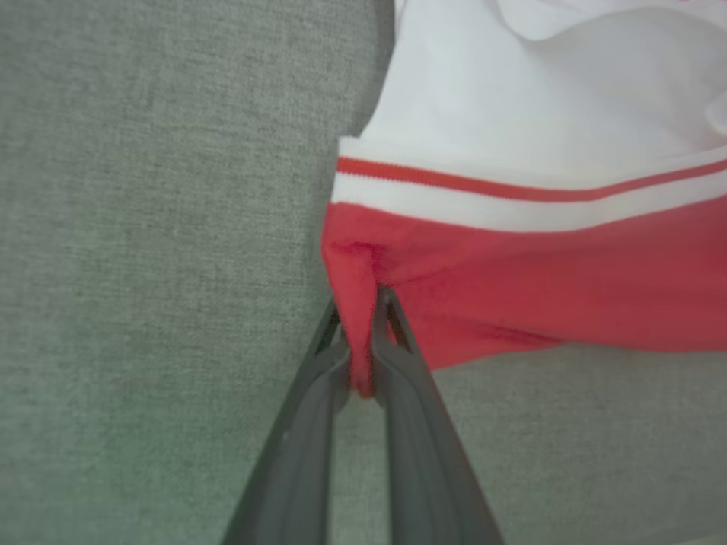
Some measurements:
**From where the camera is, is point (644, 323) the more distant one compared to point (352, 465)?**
Yep.

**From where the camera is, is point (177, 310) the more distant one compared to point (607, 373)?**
Nope.

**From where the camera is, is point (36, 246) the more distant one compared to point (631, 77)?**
Nope.

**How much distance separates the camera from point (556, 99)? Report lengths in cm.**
13.5

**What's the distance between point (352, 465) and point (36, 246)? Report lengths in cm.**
10.4

